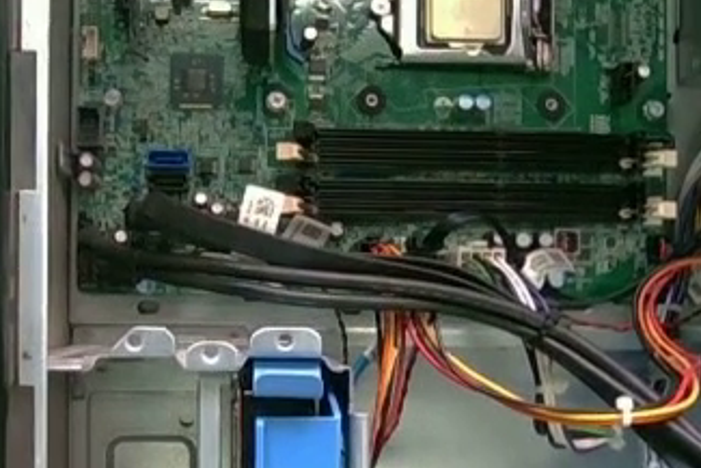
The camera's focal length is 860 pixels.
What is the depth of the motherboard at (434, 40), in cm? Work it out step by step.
Real size ≈ 24.3 cm
Edges: (76, 40), (665, 40)
Size in pixels = 665 - 76 = 589 px
Depth = focal length · real size / size in pixels = 860 · 24.3 / 589 = 35.5 cm
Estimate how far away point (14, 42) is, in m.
0.19
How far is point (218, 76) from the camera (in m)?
0.34
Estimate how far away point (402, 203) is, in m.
0.34
